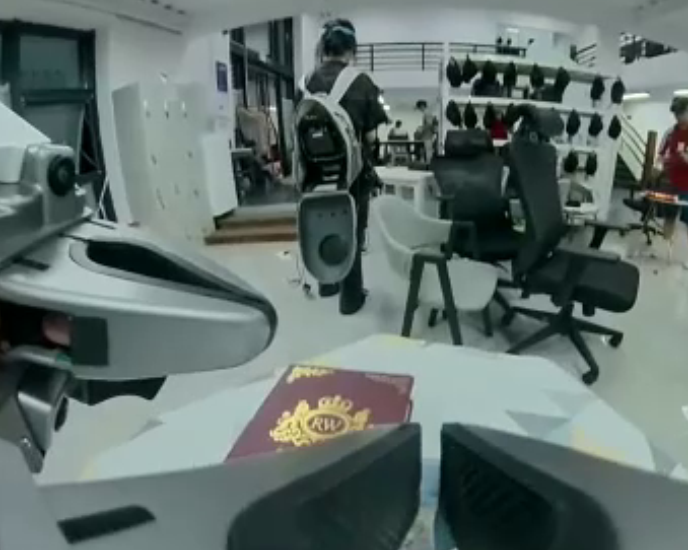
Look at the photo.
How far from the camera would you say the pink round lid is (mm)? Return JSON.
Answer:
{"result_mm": null}
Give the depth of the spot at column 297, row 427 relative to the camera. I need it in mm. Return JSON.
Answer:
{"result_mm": 287}
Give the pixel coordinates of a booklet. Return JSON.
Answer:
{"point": [317, 417]}
